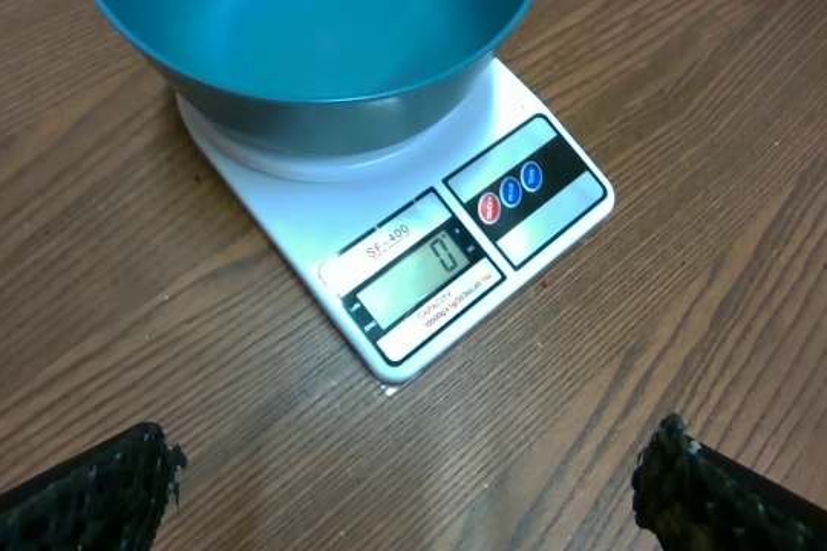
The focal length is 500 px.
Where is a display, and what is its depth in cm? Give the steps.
Pixel: (435, 260)
Edge pixels: (371, 313), (455, 245)
Size in pixels = sqrt((455 - 371)**2 + (313 - 245)**2) = 108 px
True size ~ 5.0 cm
Distance from the camera = focal length * true size / size in pixels = 500 * 5.0 / 108 = 23.1 cm
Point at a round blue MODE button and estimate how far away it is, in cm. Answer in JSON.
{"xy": [510, 190], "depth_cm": 24.2}
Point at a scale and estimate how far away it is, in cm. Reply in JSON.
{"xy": [418, 227], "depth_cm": 23.0}
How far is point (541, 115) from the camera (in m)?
0.255
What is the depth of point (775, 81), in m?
0.306
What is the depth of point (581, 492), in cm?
21.7
